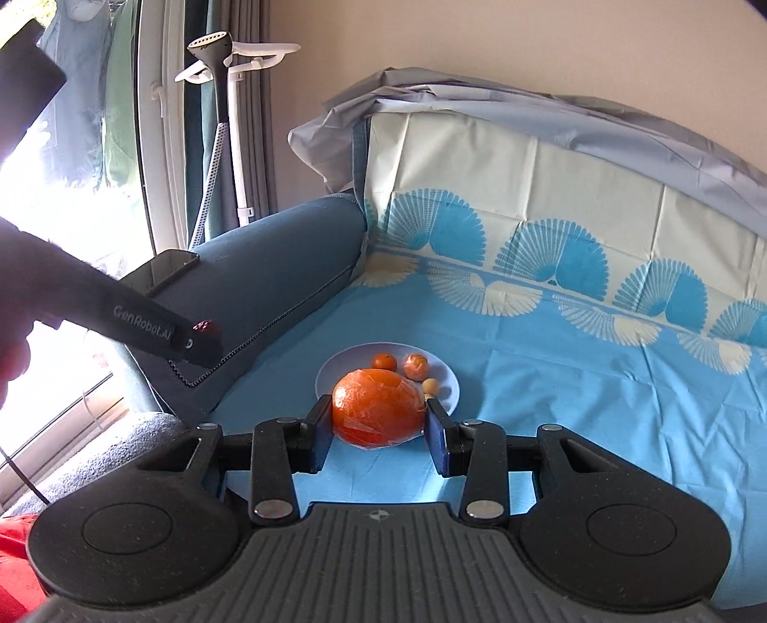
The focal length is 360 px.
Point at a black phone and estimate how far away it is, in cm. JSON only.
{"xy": [166, 267], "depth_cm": 43.9}
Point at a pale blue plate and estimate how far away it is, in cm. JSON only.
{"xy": [355, 358], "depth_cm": 52.3}
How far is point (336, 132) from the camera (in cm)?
78.9
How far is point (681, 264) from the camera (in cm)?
57.8
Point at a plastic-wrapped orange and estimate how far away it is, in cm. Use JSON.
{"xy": [379, 409], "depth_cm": 12.1}
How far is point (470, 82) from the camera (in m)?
0.677
